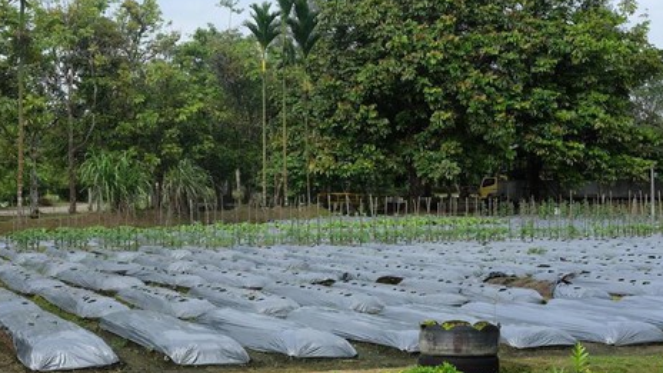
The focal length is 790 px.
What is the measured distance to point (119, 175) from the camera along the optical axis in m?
20.8

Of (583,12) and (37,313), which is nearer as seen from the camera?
(37,313)

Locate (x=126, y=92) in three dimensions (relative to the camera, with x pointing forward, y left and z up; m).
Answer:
(24.54, 6.44, 2.96)

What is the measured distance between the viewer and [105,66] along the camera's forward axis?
2442 cm

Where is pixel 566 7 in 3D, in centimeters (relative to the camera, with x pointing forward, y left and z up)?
(2520, -743, 565)

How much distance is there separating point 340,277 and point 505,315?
124 inches

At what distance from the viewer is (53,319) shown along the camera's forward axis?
6630 millimetres

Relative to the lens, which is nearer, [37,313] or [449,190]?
[37,313]

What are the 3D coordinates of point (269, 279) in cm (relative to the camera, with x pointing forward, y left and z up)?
(970, 77, -115)

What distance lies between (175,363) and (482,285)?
4.26 metres

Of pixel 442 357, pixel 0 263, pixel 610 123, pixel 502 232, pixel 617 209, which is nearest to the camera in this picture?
pixel 442 357

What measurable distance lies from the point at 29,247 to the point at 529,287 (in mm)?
9989

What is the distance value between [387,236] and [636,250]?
191 inches

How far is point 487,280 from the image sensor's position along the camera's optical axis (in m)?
10.1

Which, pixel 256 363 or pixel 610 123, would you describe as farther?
pixel 610 123

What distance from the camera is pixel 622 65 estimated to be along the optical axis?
24.6 metres

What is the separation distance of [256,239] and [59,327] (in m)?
9.69

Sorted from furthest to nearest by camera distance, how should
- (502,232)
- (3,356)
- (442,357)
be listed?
(502,232) → (3,356) → (442,357)

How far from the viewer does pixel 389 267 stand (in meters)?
11.3

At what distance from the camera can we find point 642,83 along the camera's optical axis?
27824mm

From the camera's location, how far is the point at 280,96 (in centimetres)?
2698

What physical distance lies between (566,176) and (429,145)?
14.9ft

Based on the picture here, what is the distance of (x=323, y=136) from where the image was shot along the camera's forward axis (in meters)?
25.3
